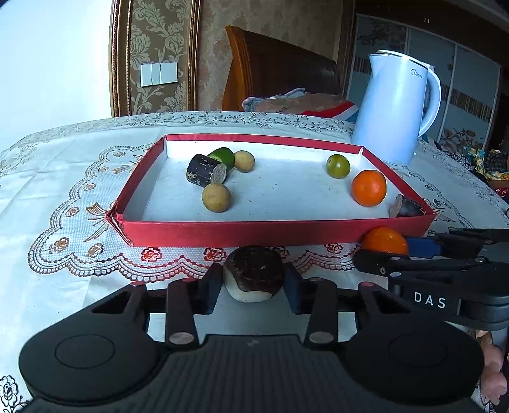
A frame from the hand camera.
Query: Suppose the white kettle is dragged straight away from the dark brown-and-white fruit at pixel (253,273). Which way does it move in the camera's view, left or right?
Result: right
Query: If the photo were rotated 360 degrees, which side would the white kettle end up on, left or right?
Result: right
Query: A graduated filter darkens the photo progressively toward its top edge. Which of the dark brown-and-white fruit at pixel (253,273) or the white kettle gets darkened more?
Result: the white kettle
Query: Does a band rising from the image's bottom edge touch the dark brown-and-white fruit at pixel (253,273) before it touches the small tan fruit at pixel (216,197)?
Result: yes
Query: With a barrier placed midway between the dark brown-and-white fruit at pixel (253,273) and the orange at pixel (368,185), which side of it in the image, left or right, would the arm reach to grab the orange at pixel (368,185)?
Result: right
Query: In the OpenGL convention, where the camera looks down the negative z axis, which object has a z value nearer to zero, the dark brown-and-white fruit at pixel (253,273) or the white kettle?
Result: the dark brown-and-white fruit
